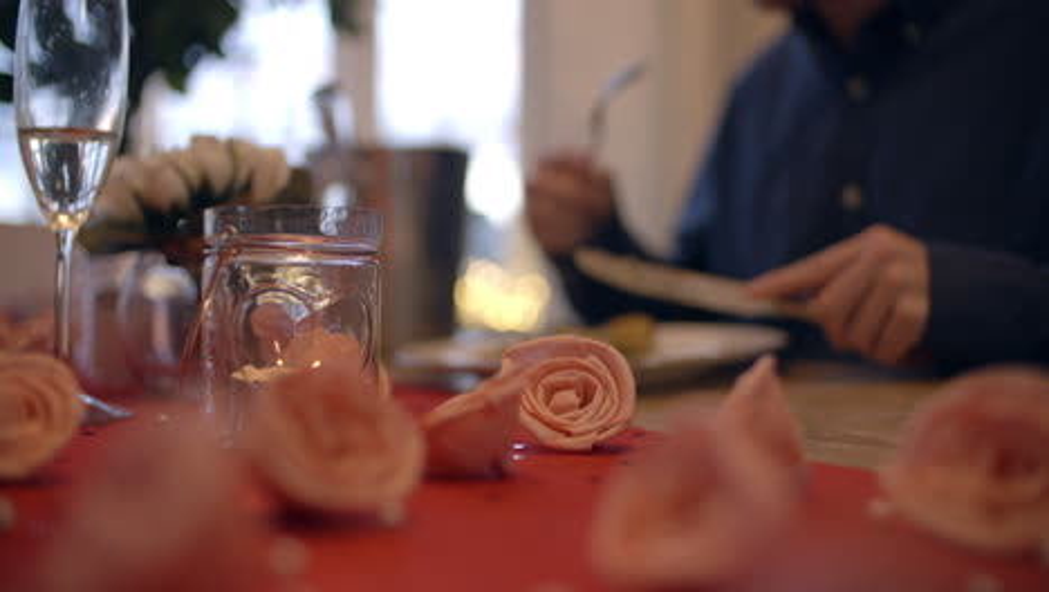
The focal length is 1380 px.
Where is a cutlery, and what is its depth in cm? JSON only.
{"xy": [682, 285], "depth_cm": 90.8}
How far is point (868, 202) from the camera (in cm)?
114.4
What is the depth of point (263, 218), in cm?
59.3
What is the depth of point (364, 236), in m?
0.602
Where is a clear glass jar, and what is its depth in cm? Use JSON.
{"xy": [285, 299], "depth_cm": 61.4}
